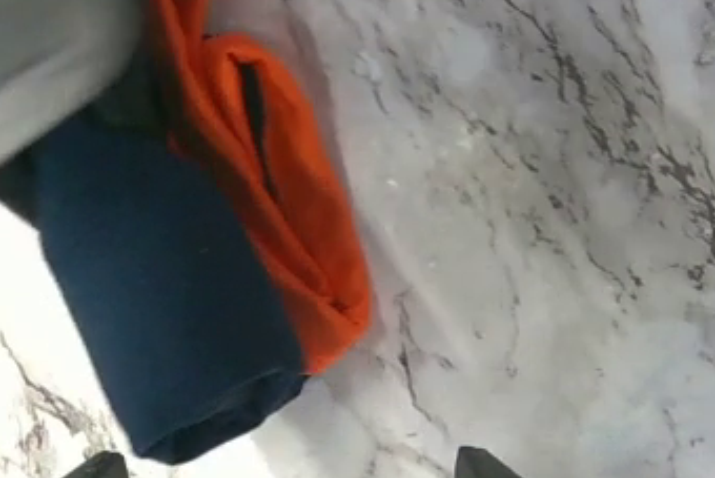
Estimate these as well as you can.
I'm curious how long the navy fabric at (175,304) is. In cm, please.
Answer: 7.0
What's the actual width across the navy fabric at (175,304)? In cm, please.
Answer: 3.8
